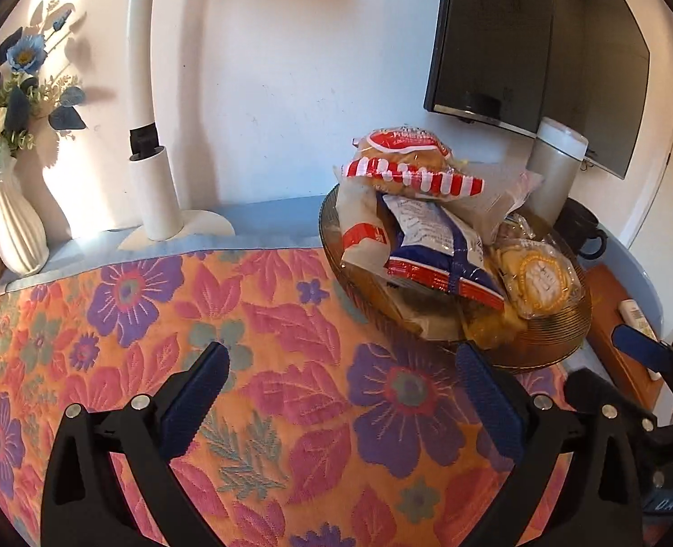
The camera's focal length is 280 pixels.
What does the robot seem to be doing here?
Possibly picking or placing snack packets
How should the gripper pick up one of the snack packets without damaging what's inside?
Gently, with a light squeeze
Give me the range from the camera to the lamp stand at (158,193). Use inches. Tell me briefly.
It's about 10 inches away.
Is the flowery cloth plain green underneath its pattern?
No, the flowery cloth has an orange background.
